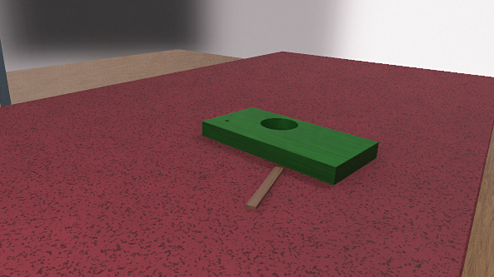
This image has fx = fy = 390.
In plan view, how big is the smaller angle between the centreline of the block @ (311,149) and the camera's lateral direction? 42°.
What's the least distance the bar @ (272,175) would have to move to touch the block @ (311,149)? 1.0 cm.
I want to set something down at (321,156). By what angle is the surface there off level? 1°.
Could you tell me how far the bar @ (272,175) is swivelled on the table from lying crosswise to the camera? 69°.
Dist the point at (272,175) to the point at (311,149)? 6.0 cm.
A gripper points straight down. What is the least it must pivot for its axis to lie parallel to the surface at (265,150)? 0°.
